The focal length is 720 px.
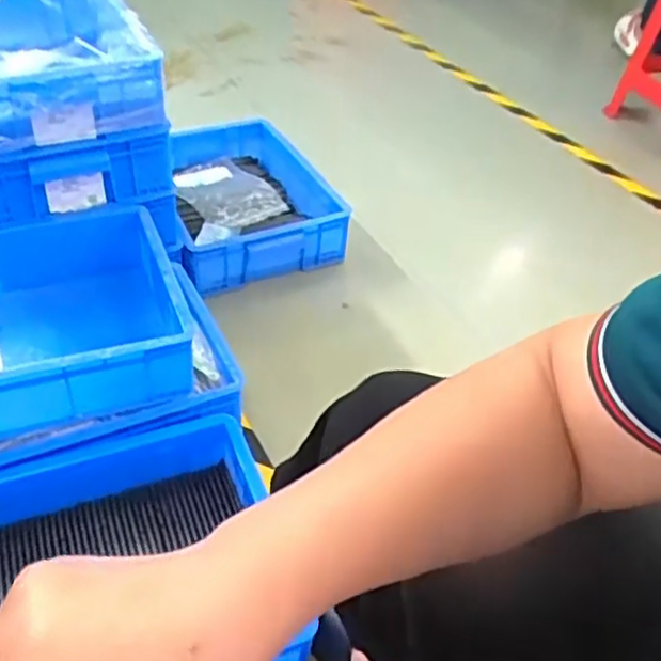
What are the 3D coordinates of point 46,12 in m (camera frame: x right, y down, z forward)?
(-0.530, -0.594, 1.336)

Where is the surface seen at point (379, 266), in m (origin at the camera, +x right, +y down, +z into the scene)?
(0.097, -0.127, 1.428)

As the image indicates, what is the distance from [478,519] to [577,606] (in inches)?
5.56

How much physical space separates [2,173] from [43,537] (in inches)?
19.86

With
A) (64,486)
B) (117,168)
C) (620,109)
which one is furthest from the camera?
(620,109)

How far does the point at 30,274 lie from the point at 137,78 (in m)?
0.331

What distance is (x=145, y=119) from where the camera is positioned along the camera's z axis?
1.062 meters

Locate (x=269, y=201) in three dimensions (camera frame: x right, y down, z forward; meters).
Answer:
(-0.126, -0.267, 1.482)

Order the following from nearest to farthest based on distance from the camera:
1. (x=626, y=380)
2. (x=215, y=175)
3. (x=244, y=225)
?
(x=626, y=380), (x=244, y=225), (x=215, y=175)

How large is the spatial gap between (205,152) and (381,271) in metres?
0.535

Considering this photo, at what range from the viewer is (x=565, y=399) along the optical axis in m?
0.342

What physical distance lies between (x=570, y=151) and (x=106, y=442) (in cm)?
136.8

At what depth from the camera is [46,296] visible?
3.594ft

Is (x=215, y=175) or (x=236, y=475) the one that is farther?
(x=215, y=175)

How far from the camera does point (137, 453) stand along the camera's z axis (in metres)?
0.897

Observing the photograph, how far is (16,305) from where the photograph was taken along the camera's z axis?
3.544 ft

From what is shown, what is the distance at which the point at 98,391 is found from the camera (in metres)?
0.894

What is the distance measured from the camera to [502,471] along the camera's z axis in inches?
13.19

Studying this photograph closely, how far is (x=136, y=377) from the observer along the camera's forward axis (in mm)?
893

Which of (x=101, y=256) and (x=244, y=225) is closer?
(x=101, y=256)

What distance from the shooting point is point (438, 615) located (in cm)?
44.1

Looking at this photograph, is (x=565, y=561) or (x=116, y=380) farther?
(x=116, y=380)

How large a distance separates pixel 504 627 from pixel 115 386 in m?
0.600
